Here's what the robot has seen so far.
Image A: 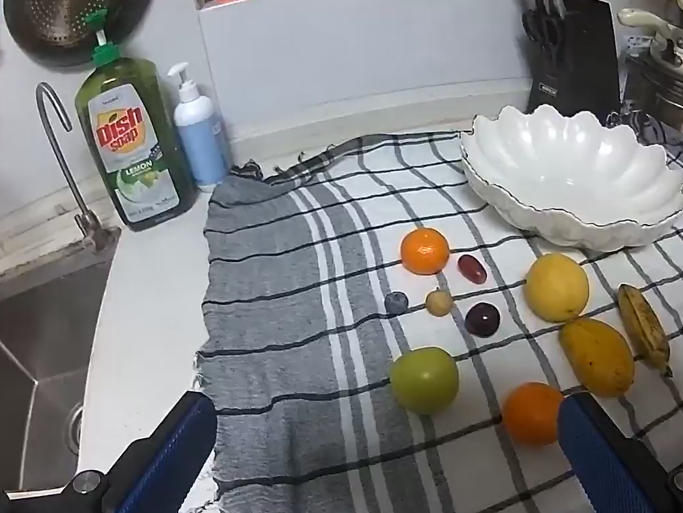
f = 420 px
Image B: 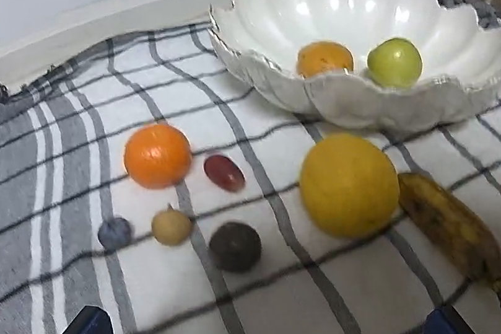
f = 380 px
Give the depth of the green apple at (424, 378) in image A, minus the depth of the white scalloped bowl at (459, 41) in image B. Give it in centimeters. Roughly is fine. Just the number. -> -8
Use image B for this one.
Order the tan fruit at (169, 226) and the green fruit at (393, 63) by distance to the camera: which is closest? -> tan fruit
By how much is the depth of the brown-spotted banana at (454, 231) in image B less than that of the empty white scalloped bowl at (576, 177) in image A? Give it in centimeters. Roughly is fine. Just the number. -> 32
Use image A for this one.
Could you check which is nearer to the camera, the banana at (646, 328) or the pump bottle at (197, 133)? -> banana
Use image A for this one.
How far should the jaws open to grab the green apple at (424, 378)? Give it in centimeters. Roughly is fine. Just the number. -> 5
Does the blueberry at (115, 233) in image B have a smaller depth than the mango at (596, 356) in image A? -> yes
